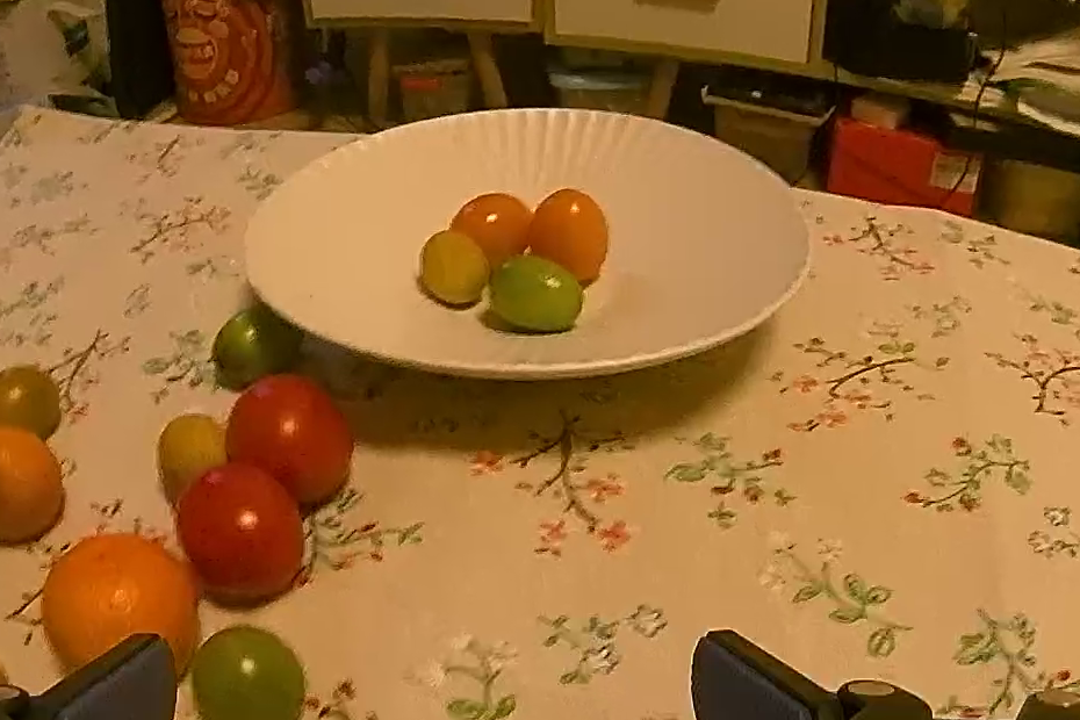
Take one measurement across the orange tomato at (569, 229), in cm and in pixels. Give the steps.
Actual size ≈ 3.1 cm
Edges: (537, 210), (607, 253)
Apparent size = sqrt((607 - 537)^2 + (253 - 210)^2) = 82 px
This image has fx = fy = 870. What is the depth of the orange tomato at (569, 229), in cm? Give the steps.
Distance = focal length * actual size / apparent size = 870 * 3.1 / 82 = 32.9 cm
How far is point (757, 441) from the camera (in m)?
0.265
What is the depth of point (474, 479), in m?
0.258
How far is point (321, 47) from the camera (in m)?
1.343
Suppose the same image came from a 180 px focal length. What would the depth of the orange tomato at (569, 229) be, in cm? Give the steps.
Distance = focal length * actual size / apparent size = 180 * 3.1 / 82 = 6.8 cm
